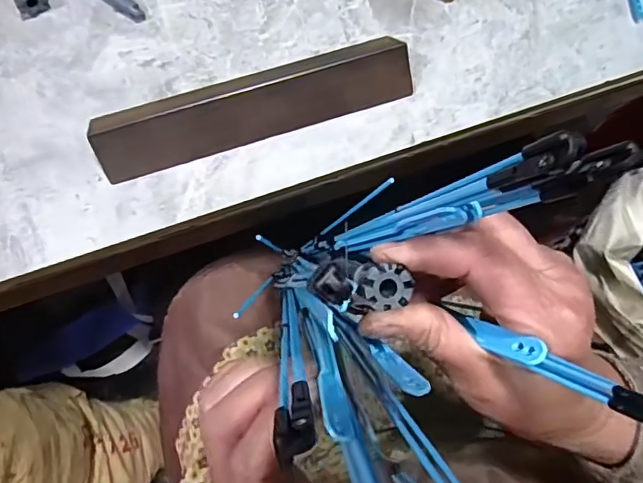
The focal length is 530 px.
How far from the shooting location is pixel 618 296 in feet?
1.78

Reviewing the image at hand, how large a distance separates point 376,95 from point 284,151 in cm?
7.4

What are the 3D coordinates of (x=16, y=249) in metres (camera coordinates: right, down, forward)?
(-0.196, 0.004, 0.336)

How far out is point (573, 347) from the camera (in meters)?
0.21

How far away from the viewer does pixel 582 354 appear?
209 millimetres

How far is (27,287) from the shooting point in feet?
1.25

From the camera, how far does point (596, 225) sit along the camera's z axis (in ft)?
1.85

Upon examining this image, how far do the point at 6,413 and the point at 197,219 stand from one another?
365 mm

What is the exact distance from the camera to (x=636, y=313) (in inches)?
20.90

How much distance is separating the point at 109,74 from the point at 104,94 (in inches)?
0.60

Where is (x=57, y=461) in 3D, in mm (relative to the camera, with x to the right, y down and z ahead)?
(-312, 257, 631)

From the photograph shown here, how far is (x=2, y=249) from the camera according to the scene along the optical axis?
1.102 feet

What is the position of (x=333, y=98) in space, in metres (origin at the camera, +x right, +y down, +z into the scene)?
(0.008, -0.098, 0.353)

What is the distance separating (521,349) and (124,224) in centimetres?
24.9

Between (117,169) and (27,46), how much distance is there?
0.12 metres

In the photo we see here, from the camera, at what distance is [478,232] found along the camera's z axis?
22.3 centimetres

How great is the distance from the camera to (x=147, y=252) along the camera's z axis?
0.40 m

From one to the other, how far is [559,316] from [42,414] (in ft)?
2.00
